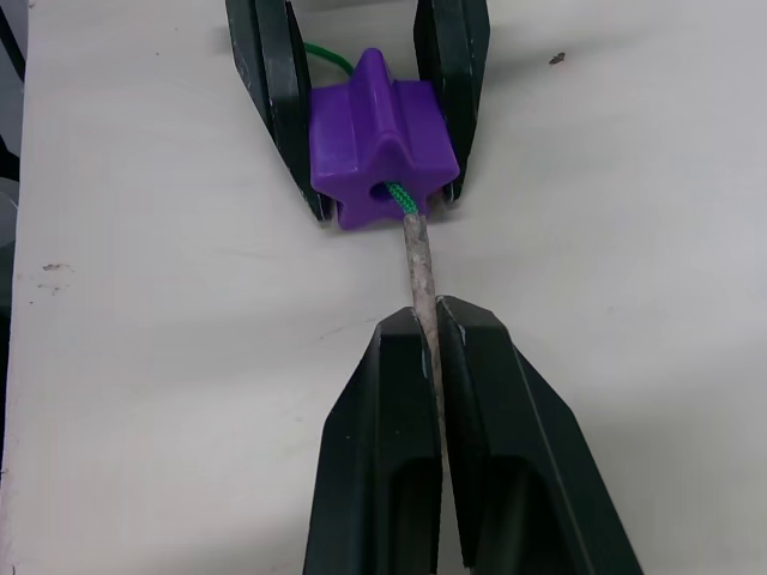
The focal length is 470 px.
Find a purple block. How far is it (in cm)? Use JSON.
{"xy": [376, 128], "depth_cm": 10.6}
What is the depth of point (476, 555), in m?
0.07
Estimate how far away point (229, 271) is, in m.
0.12
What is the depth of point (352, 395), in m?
0.07
